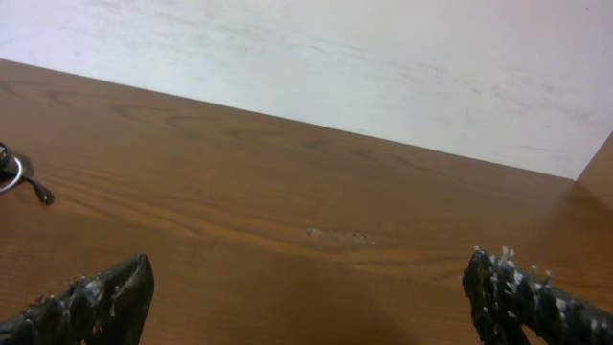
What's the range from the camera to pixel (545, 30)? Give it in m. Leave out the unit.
0.52
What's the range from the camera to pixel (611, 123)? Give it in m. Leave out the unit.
0.59
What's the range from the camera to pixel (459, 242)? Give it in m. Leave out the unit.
0.39
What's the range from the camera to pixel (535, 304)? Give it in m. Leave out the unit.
0.07
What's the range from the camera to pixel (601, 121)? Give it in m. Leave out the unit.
0.59
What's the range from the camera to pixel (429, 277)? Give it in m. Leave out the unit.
0.33
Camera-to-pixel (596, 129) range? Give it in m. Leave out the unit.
0.59
